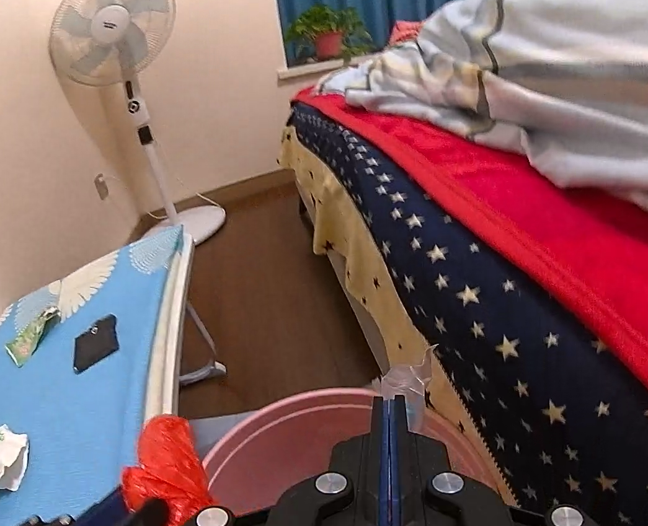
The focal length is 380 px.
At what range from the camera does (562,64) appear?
22.5cm

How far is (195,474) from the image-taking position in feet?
0.63

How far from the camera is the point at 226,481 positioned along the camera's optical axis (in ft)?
0.98

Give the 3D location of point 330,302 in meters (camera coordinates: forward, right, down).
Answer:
(0.956, 0.017, 0.098)

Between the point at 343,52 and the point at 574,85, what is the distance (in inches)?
66.68

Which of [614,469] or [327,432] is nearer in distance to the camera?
[614,469]

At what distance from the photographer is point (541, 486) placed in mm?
160

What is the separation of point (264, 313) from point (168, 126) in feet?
3.29

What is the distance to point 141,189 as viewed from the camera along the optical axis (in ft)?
5.11

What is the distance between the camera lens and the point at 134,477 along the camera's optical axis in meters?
0.17

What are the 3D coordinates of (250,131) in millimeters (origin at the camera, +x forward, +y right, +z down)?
(1569, -328, -570)

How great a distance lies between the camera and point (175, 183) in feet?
5.21

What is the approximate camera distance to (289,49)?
5.092ft

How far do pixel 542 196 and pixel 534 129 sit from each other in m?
0.08

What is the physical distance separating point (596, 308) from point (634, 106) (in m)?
0.15

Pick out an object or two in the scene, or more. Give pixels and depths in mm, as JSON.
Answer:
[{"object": "orange bag", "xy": [167, 464], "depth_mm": 187}, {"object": "bin", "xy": [263, 424], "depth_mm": 325}]

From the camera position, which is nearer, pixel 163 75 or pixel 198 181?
pixel 163 75

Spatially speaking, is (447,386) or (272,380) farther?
(272,380)
